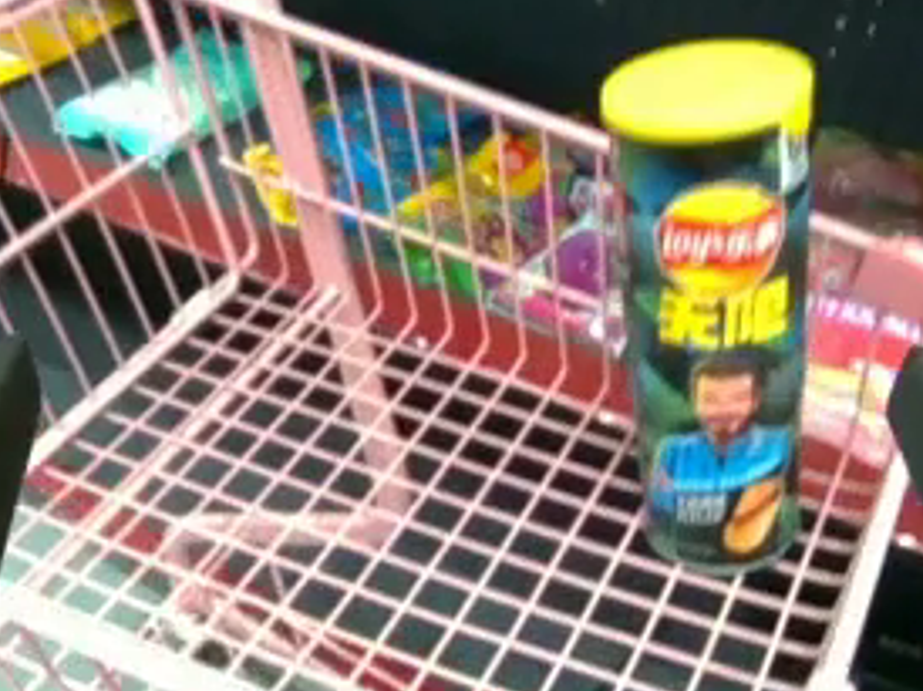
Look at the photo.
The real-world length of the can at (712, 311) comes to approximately 8.3 inches.
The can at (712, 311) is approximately 2.4 inches in width.
